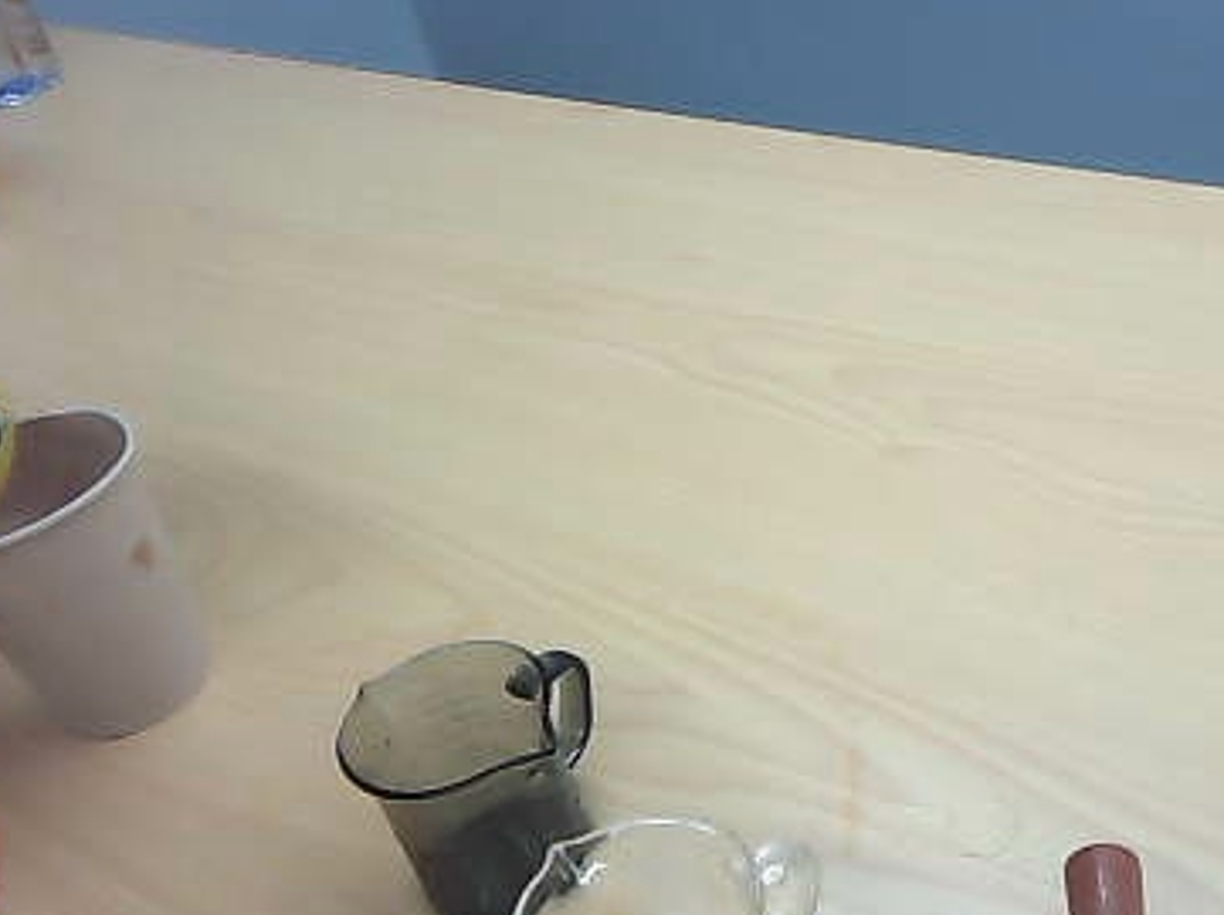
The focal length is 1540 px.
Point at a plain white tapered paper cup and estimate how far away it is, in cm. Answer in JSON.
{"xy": [66, 577], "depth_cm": 48.3}
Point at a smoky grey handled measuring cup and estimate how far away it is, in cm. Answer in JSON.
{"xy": [466, 740], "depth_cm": 44.0}
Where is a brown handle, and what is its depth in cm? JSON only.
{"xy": [1107, 903], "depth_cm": 36.0}
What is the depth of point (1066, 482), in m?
0.559
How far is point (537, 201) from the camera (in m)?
0.818
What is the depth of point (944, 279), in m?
0.687
